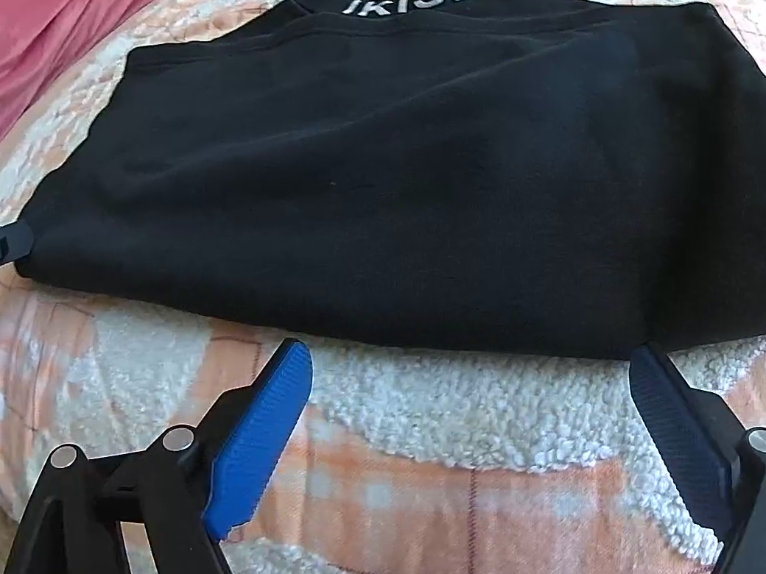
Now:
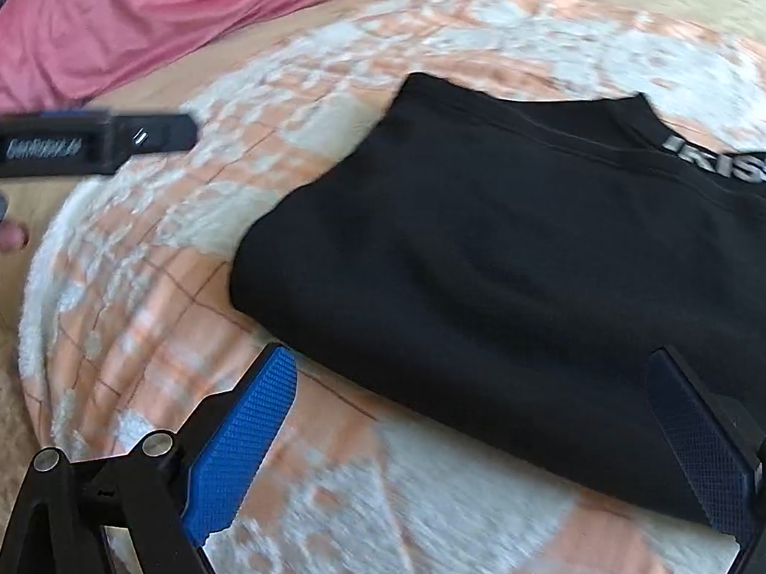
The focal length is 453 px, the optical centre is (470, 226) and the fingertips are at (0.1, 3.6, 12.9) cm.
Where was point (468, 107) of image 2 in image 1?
[164, 59]
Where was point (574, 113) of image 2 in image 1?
[260, 22]
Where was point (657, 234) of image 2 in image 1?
[294, 82]
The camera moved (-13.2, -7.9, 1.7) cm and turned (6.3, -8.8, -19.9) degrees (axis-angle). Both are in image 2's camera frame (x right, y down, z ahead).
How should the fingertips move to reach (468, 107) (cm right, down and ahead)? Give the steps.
Match in image 1: (164, 59)
Lens distortion: too large to triangulate
Depth ≈ 28.7 cm
Right of the camera ≈ -0.2 cm
Down from the camera ≈ -7.7 cm
Offset = (right, down, depth) − fingertips = (-0.2, -7.7, 28.7) − (0.1, 3.6, 12.9) = (-0.3, -11.3, 15.8) cm
Between the fingers? no
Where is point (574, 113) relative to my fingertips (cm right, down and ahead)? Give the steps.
Match in image 1: (260, 22)
Lens distortion: too large to triangulate
Depth ≈ 31.4 cm
Right of the camera ≈ 7.5 cm
Down from the camera ≈ -8.1 cm
Offset = (right, down, depth) − fingertips = (7.5, -8.1, 31.4) − (0.1, 3.6, 12.9) = (7.4, -11.7, 18.5) cm
Between the fingers? no
